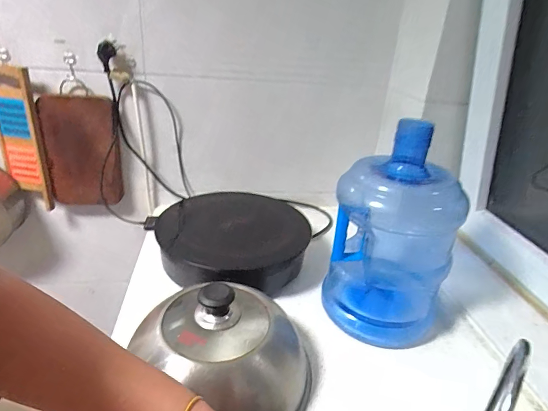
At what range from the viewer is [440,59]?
0.754m

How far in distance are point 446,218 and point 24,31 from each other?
3.028 feet

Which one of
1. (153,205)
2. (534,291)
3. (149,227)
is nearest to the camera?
(534,291)

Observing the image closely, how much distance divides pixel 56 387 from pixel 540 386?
61.7 cm

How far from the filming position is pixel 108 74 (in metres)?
0.858

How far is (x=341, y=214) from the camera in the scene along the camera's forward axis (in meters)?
0.643

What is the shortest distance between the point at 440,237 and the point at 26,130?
0.911 meters

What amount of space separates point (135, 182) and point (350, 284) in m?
0.634

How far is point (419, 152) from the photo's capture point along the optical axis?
0.573 m

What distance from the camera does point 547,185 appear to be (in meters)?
1.001

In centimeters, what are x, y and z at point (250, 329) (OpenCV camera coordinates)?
(-3.3, 17.1, 51.7)

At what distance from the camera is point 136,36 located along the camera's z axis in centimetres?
83.8

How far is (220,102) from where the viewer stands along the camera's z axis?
3.244 feet

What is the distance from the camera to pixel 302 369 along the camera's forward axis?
0.547 meters

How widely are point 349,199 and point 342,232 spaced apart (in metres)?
0.074

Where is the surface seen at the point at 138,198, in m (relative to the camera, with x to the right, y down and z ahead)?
(-0.366, -0.018, 1.010)

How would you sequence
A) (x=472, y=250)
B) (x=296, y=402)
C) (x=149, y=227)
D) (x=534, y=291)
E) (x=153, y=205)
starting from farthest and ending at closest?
(x=153, y=205)
(x=149, y=227)
(x=472, y=250)
(x=534, y=291)
(x=296, y=402)

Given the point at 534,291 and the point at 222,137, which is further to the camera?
the point at 222,137

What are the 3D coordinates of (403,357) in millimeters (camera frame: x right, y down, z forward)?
(226, 265, 657)

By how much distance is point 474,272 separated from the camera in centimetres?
79.1

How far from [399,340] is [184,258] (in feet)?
1.306

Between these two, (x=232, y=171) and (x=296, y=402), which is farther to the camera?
(x=232, y=171)

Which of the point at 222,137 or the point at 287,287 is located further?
the point at 222,137
